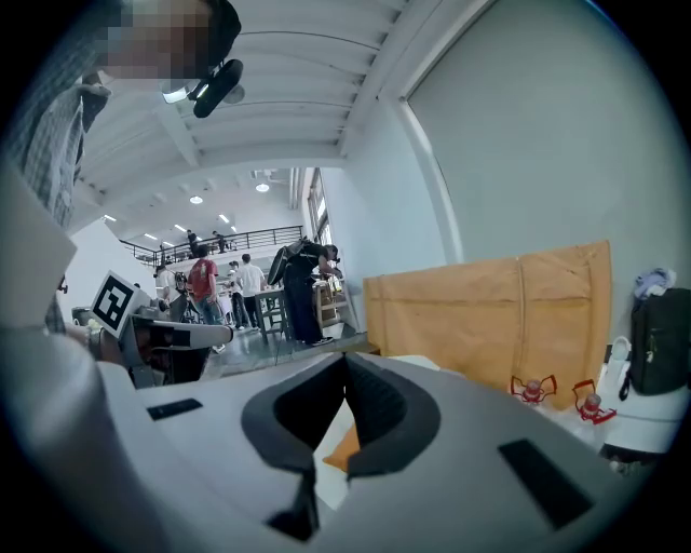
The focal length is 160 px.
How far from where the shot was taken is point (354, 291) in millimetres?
2543

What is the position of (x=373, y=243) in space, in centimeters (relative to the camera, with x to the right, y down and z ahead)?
(32.1, -34.7, 180.1)

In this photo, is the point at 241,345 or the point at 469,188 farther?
the point at 241,345

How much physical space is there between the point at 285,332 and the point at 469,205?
2487 millimetres

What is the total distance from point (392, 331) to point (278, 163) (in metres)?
2.369

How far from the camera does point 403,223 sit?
4.189ft

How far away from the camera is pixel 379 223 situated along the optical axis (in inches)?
63.04

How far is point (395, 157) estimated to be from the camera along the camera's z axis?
1.167 meters

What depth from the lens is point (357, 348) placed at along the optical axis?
180.5 cm

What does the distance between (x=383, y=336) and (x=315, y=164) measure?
233.2 centimetres

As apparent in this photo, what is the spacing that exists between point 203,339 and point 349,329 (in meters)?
2.237

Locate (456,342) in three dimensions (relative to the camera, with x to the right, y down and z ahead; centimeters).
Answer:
(71.1, 43.7, 87.6)

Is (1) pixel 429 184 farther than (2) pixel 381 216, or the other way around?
(2) pixel 381 216

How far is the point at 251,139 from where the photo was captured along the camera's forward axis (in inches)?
58.18

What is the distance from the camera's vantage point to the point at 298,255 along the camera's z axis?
1897mm

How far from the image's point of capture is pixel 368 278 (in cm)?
185.9

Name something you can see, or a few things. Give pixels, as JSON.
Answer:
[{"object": "cushion", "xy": [343, 452]}]

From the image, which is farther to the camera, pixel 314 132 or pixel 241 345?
pixel 241 345
